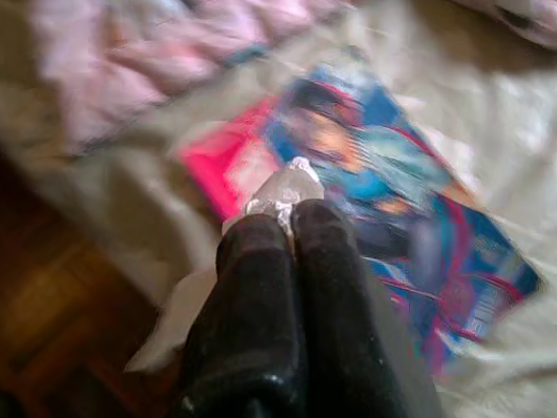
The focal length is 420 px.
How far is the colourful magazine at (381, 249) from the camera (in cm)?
28.2
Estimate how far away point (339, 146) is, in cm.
29.7
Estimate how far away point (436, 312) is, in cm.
27.8
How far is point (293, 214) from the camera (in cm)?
8.9
